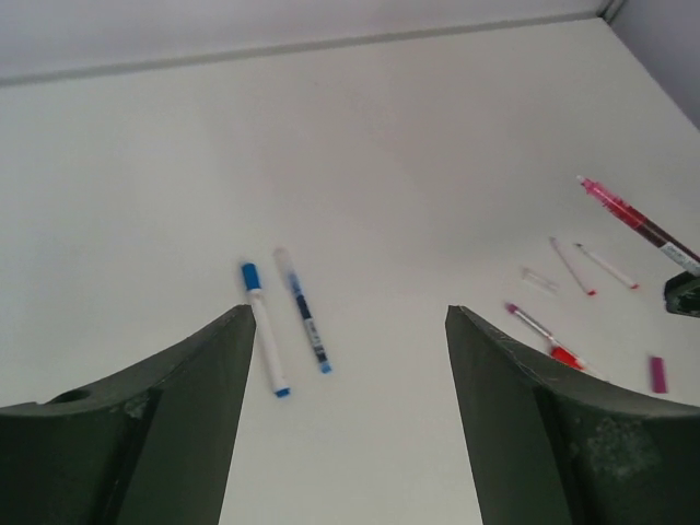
If a person described the white pen located at (280,387) as being to the left of the red pen located at (632,218) here, did they get it right?
=> yes
Judging sizes from this photo as if everything were the same distance away, would you underestimate or overestimate the size of the red pen located at (632,218) relative to the blue pen located at (280,254)?
=> overestimate
If the gripper traveled in a straight line from the camera to each object, which trip would be longer, the white pen located at (280,387) or the red pen located at (632,218)?
=> the white pen
Ranked by vertical place in the image, with rank 1 nearest the top edge, which of the red pen located at (632,218) or the white pen located at (280,387) has the lower-numbered rank?
=> the red pen
Which side of the blue pen located at (280,254) is the inner side, facing the red pen located at (632,218), in the image, left or right?
=> right
